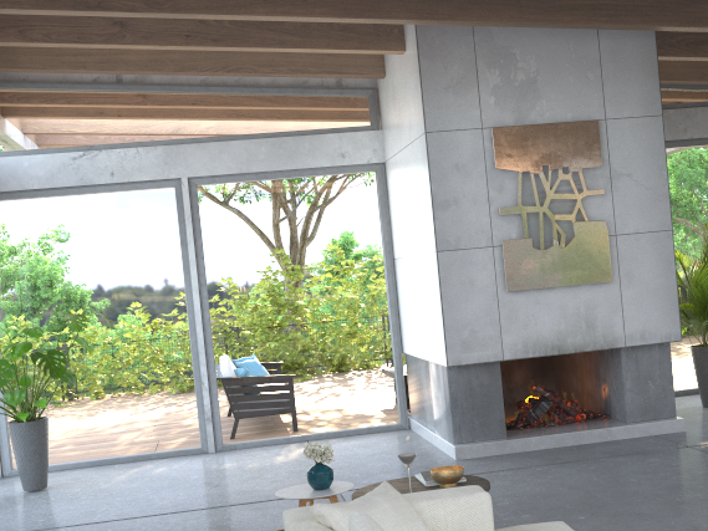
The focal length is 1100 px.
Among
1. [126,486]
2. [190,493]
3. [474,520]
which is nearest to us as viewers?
[474,520]

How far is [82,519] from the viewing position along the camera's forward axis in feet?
26.5

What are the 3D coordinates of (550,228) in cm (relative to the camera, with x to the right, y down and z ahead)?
(162, -31, 905)

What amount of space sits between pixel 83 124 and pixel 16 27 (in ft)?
5.86

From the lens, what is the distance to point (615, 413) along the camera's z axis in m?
9.53

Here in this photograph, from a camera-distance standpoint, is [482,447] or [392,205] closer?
[482,447]

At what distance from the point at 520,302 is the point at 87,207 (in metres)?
4.35

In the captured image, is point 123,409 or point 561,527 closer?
point 561,527

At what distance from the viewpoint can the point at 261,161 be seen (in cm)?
1088

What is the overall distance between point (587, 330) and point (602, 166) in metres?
1.37

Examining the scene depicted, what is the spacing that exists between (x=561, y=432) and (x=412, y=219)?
90.4 inches

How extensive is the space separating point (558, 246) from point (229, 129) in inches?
143

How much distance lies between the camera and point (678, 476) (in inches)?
291

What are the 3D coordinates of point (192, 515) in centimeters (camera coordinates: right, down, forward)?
(-114, 177, 780)

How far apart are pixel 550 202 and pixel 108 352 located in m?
4.52

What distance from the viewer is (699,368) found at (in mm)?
10385

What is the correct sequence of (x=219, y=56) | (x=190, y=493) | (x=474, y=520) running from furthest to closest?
(x=219, y=56), (x=190, y=493), (x=474, y=520)

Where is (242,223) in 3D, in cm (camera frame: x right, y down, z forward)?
(-109, -41, 1090)

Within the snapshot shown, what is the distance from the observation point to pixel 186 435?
10782 mm

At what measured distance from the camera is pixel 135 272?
424 inches

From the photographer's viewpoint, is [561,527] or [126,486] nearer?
[561,527]

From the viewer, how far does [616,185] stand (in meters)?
9.16

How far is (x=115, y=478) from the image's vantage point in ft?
32.2
